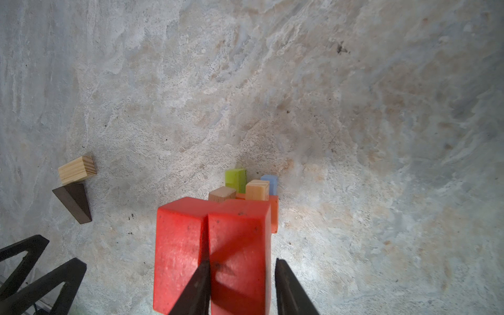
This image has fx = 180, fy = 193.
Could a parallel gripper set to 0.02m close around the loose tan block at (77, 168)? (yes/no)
no
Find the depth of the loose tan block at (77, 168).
27.0cm
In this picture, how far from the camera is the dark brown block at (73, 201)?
27.4cm
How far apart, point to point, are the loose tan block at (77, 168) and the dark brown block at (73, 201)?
4.9cm
